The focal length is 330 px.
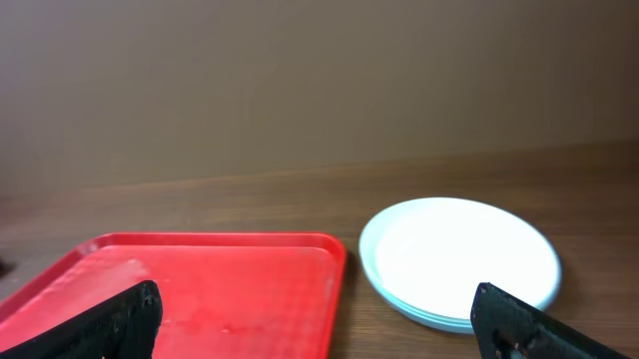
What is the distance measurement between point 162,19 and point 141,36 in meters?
0.053

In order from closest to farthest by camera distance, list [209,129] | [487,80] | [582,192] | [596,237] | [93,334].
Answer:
1. [93,334]
2. [596,237]
3. [582,192]
4. [487,80]
5. [209,129]

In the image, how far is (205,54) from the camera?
55.7 centimetres

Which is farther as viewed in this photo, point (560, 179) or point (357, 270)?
point (560, 179)

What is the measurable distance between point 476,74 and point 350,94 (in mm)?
204

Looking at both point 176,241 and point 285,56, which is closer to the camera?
point 176,241

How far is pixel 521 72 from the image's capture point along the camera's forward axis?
1.672ft

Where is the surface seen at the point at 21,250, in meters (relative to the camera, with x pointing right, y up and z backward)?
(-0.468, -0.115, -0.509)

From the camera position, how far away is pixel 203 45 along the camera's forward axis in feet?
1.803

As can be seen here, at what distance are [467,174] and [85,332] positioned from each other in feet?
1.829

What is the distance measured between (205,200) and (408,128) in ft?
1.270

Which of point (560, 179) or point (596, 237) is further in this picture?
point (560, 179)

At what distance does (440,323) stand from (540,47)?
0.455 m

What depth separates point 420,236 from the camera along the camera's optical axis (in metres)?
0.389

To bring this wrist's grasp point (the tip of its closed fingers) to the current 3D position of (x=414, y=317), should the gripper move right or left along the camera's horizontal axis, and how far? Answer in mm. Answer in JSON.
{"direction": "right", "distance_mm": 87}

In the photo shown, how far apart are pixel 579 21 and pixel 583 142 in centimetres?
20.1

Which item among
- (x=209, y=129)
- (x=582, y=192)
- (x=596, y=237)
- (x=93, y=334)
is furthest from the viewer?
(x=209, y=129)

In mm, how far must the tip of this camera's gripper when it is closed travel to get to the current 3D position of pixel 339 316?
242

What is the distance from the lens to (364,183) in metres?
0.557

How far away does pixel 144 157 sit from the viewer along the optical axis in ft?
2.213

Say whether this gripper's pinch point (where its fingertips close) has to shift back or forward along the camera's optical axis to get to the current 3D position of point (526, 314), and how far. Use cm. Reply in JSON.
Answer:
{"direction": "back", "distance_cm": 2.3}

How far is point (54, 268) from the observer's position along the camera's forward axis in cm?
43.5

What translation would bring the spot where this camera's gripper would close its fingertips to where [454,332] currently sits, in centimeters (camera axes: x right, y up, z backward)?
(12.1, -10.0, -18.6)

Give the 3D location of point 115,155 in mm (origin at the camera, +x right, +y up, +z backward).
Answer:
(-426, 49, -681)

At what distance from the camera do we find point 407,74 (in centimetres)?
53.2

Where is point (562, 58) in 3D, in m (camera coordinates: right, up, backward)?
(0.379, 0.185, -0.493)

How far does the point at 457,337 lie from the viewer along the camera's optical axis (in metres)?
0.277
